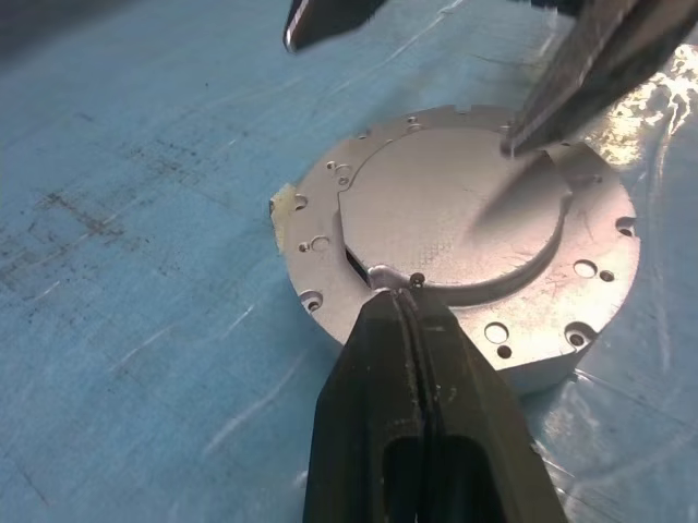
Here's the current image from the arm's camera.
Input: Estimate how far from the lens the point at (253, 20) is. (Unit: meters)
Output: 0.293
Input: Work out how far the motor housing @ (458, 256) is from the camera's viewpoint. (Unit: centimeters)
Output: 10.4
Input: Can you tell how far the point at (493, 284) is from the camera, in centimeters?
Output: 10.0
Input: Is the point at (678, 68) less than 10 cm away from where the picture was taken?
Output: Nope
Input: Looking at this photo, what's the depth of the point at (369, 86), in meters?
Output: 0.227
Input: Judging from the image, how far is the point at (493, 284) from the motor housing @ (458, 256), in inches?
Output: 0.4
